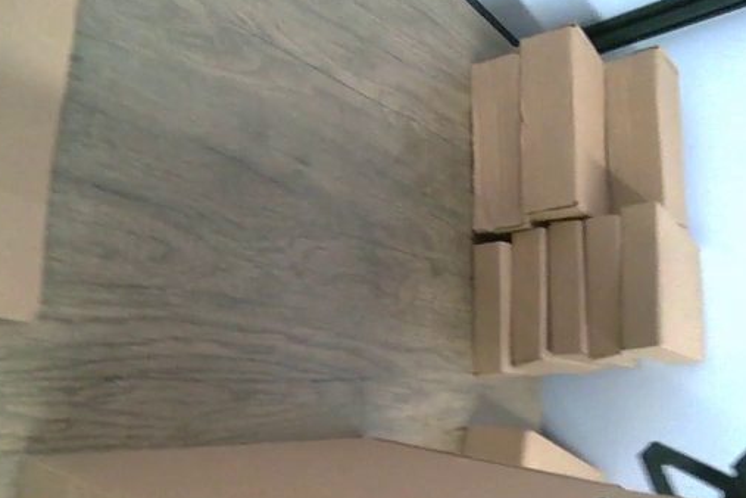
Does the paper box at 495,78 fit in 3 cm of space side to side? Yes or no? no
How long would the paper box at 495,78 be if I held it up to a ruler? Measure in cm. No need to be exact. 18 cm
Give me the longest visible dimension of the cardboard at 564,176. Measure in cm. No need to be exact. 18 cm
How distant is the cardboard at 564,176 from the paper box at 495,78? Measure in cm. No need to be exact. 13 cm
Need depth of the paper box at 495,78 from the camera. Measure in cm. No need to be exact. 60 cm
